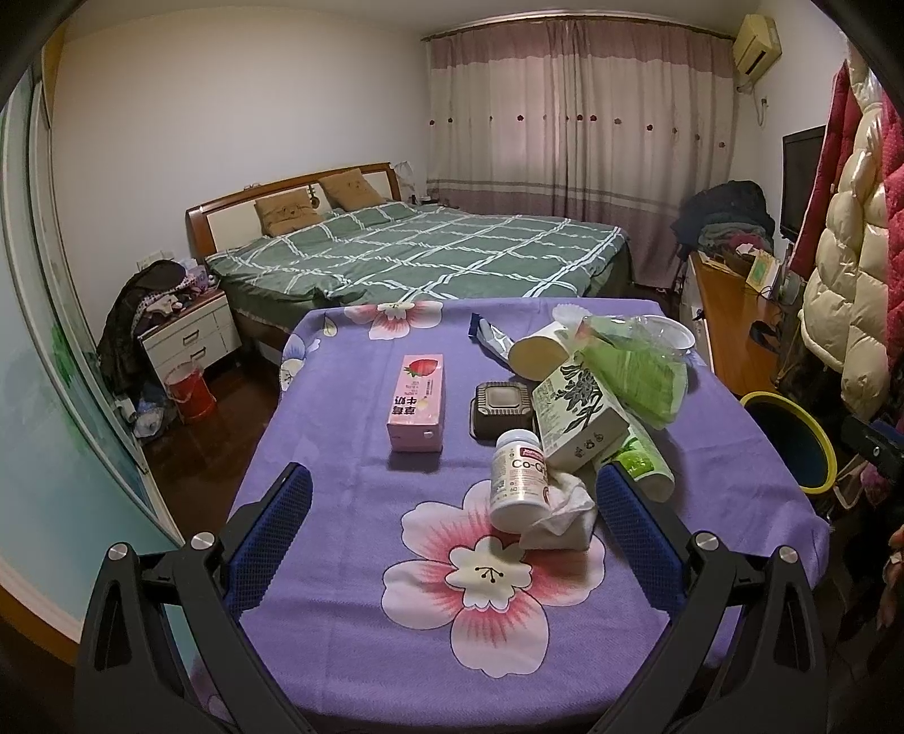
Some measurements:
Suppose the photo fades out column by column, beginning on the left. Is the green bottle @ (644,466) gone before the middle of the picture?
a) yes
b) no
b)
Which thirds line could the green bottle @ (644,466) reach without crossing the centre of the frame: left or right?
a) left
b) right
b)
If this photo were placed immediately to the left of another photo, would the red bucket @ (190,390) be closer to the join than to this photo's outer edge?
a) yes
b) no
b)
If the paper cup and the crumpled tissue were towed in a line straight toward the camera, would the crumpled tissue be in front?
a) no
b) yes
b)
